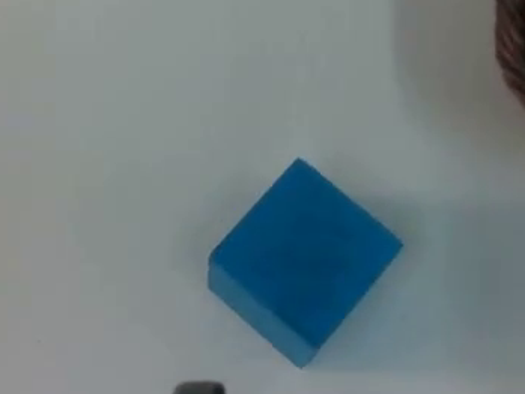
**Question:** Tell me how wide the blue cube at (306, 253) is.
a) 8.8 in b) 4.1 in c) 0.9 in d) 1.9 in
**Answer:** d

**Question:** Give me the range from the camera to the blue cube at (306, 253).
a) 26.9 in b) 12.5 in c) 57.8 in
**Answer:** b

